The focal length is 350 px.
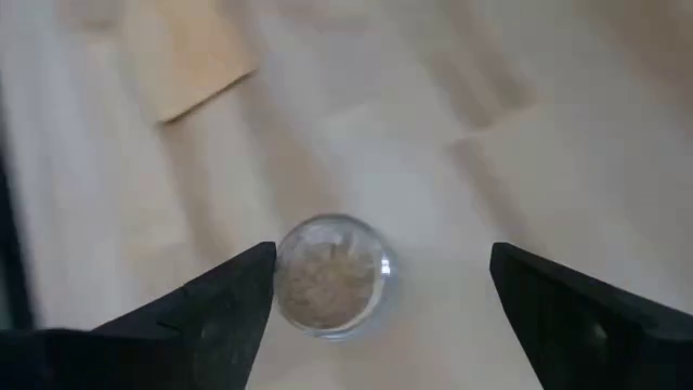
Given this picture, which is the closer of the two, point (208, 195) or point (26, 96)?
point (208, 195)

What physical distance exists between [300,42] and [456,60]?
85 millimetres

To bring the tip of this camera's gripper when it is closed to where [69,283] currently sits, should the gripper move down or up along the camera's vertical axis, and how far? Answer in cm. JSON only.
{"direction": "down", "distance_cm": 2.9}

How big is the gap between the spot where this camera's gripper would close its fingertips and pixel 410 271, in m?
0.05

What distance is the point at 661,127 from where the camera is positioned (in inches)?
5.84

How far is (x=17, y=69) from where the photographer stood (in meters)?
0.23

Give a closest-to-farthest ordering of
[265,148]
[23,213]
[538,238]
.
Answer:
[538,238] < [265,148] < [23,213]

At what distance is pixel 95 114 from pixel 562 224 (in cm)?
26.2

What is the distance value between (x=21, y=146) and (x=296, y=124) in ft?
0.59

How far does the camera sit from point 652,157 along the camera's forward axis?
147 millimetres

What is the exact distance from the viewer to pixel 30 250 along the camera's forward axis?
199 millimetres

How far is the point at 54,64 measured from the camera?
0.747 feet

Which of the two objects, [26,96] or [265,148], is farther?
[26,96]

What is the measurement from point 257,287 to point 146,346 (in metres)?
0.04

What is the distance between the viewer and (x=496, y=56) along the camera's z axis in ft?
0.56

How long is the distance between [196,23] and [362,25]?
0.10 m

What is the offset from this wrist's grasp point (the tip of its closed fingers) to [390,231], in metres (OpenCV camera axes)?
(0.007, -0.002, 0.053)

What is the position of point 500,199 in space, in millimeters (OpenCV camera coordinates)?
(66, 2, 155)

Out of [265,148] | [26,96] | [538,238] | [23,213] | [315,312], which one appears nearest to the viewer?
[315,312]

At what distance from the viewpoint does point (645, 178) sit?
145 mm

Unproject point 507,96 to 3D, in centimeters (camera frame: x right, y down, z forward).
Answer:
(7.3, -4.7, 16.4)

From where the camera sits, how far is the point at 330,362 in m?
0.15

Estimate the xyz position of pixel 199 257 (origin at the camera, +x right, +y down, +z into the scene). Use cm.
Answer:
(-7.8, 3.1, 17.8)

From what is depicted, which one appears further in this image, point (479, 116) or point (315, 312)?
point (479, 116)

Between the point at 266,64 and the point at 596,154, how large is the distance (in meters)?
0.17

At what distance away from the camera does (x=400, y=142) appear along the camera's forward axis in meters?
0.17

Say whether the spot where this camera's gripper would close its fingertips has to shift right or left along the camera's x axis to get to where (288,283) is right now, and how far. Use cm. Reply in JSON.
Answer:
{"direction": "left", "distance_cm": 3.0}
